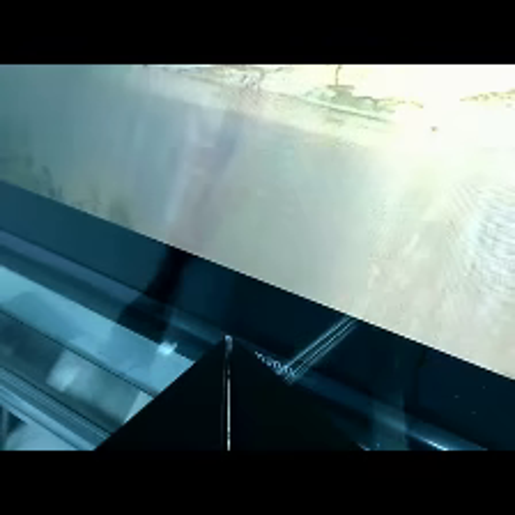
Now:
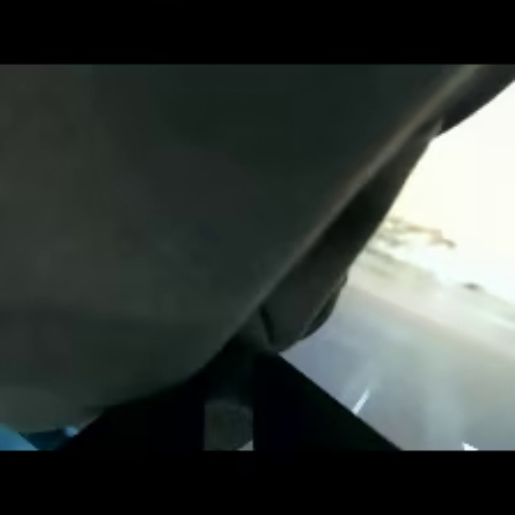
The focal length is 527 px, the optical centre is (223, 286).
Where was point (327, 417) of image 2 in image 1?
on the gripper
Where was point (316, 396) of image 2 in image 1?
on the gripper
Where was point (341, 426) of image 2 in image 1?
on the gripper
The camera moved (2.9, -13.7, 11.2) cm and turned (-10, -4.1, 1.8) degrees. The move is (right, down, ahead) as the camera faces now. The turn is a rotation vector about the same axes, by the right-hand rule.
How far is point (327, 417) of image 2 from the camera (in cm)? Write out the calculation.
Match in image 1: it moves with the camera, so can't triangulate
Depth by eye ≈ 13.7 cm
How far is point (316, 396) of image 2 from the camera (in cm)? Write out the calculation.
Match in image 1: it moves with the camera, so can't triangulate
Depth by eye ≈ 13.8 cm
